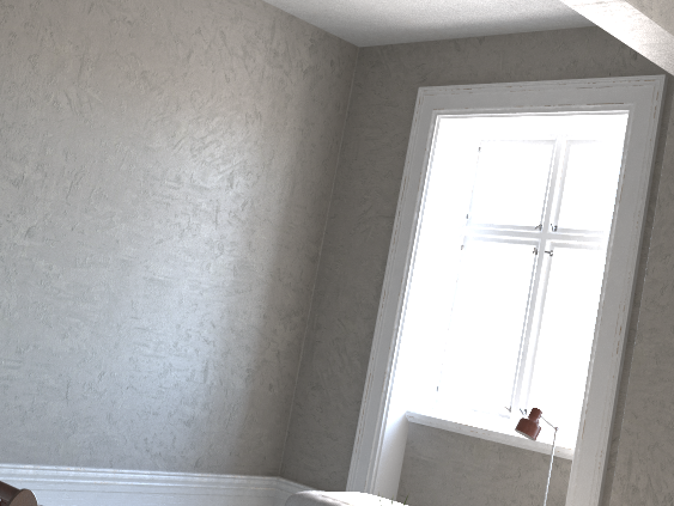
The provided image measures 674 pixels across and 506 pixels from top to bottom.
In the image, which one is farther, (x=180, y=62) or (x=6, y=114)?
(x=180, y=62)

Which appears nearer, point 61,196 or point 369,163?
point 61,196

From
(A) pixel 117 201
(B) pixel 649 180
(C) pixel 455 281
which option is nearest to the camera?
(B) pixel 649 180

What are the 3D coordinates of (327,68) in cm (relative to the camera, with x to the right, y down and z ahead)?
(-6, -126, 722)

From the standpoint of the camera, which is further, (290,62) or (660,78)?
(290,62)

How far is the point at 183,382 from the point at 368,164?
6.22ft

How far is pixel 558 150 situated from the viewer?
653cm

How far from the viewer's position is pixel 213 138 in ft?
21.6

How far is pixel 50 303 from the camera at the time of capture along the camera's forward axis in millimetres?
5886

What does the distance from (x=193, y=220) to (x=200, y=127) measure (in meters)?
0.57

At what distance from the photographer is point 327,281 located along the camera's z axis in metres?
7.20

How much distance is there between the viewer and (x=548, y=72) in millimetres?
6238

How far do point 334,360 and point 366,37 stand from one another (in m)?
2.19

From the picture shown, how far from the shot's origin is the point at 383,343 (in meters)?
6.70

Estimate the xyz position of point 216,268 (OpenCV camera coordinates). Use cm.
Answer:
(-76, 10, 667)

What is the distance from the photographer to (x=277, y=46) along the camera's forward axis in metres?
6.89

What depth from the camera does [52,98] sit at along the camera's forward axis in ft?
19.0

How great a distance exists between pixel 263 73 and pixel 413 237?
1.43m

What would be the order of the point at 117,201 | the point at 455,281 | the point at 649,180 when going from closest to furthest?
the point at 649,180, the point at 117,201, the point at 455,281

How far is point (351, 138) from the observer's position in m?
7.30

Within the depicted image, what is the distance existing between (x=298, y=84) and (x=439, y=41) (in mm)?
975

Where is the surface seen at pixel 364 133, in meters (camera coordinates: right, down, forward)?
(0.19, -0.82, 7.22)

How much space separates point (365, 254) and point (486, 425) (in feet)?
4.49
